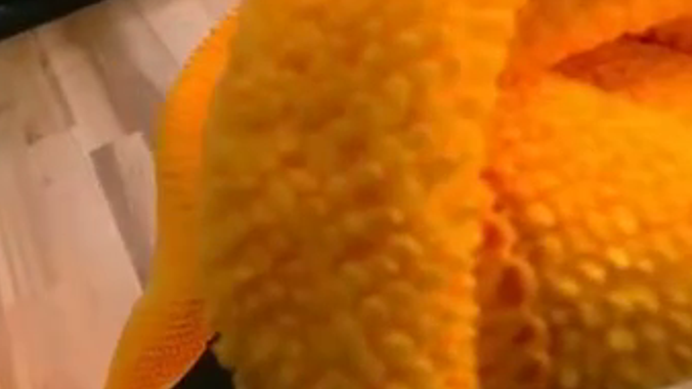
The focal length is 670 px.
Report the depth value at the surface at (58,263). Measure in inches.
17.3

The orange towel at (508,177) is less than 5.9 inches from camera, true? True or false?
True

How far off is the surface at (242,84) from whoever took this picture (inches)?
2.5

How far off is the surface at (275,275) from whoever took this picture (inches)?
2.4

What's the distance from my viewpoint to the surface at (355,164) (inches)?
2.4

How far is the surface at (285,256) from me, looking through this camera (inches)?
2.4

